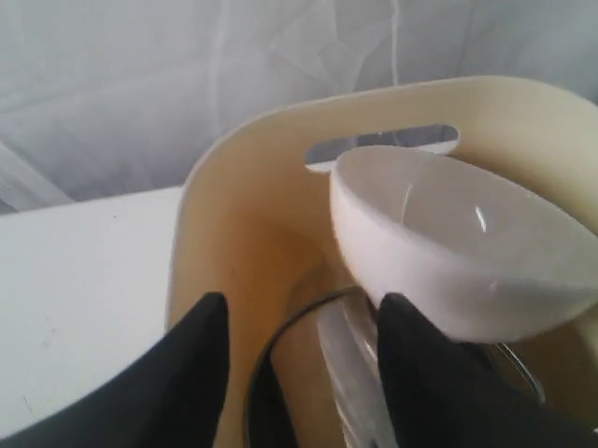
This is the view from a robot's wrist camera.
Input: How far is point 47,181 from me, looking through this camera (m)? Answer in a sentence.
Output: Looking through the camera, point 47,181 is about 0.418 m away.
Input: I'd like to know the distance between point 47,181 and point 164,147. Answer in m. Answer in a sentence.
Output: Going straight from point 47,181 to point 164,147 covers 0.118 m.
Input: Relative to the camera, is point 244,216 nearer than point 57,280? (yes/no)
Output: Yes.
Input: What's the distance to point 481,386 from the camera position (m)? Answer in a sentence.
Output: The depth of point 481,386 is 0.076 m.
